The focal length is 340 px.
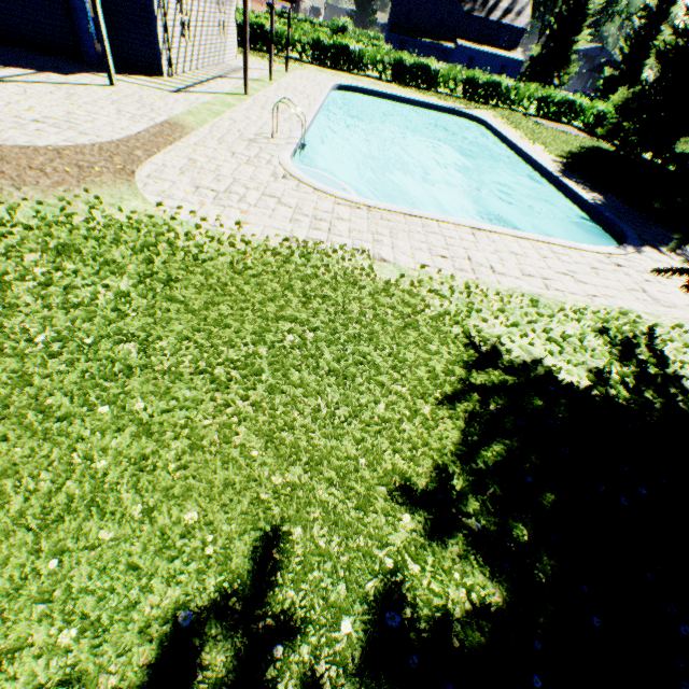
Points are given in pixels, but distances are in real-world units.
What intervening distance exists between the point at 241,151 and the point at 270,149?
36.8 inches

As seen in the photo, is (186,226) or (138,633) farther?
(186,226)

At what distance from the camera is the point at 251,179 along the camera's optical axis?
7648 mm

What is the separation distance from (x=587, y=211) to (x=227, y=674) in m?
14.5

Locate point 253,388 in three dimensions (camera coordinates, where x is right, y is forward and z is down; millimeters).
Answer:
(-928, 3514, 445)

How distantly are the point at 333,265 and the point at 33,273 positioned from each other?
382 cm

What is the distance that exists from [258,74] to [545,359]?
2147cm

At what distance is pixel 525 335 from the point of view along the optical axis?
511cm

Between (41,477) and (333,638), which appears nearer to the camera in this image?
(333,638)

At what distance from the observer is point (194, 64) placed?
15859mm

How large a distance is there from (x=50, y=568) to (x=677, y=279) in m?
11.5

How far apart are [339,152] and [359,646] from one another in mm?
22690

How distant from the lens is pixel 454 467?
324cm

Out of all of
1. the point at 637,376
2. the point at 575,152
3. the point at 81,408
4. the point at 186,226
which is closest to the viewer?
the point at 81,408

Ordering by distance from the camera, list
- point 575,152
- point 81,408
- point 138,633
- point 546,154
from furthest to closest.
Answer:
point 575,152 > point 546,154 > point 81,408 > point 138,633

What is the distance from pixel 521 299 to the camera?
583 centimetres

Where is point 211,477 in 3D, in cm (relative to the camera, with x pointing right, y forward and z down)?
(-107, 278, 107)

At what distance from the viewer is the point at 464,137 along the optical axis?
23.3m

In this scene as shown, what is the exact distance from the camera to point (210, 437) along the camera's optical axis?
301 cm

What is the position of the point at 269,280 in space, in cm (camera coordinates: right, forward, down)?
(-106, 489, -91)

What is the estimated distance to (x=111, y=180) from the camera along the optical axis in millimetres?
6395

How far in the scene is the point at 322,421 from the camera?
337cm

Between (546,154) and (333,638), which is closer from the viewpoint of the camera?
(333,638)
